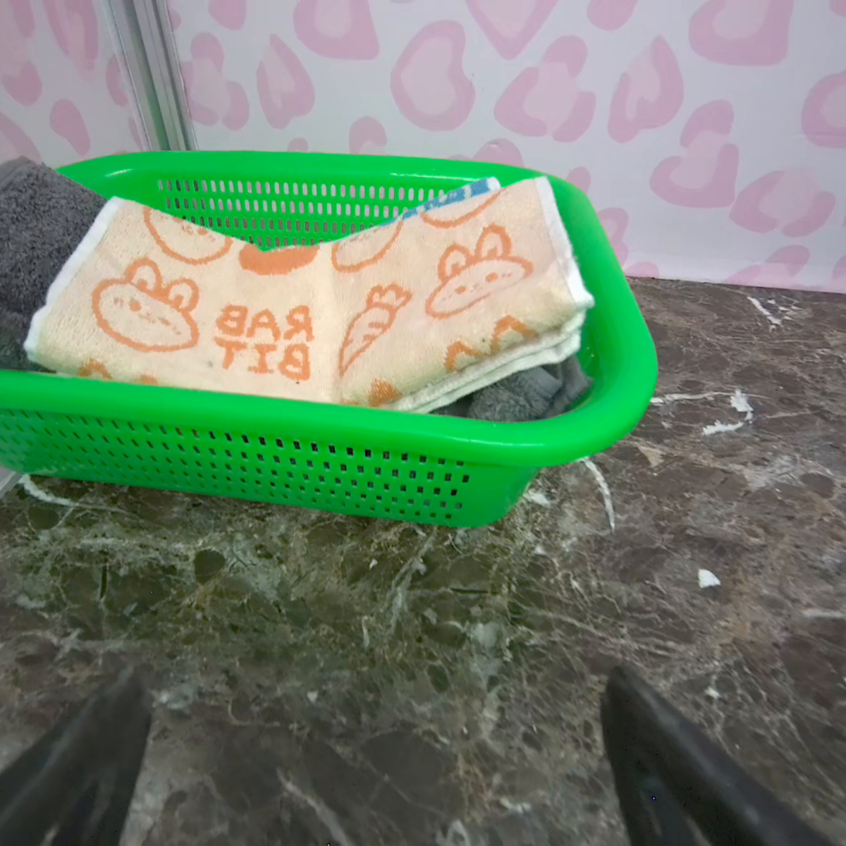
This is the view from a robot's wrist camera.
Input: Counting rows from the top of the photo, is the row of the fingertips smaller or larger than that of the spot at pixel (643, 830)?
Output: smaller
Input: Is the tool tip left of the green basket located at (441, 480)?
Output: yes
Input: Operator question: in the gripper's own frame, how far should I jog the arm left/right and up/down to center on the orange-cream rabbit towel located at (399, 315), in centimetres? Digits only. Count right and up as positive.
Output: [1.7, 2.6]
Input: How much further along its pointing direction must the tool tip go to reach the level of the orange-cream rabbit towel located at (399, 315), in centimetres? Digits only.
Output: 17.1
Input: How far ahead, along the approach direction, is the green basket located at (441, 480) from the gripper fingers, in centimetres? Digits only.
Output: 10.5
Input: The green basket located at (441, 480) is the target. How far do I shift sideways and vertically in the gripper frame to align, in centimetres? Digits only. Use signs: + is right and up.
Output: [3.2, -2.1]
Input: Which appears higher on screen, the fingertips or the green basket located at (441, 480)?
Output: the green basket located at (441, 480)
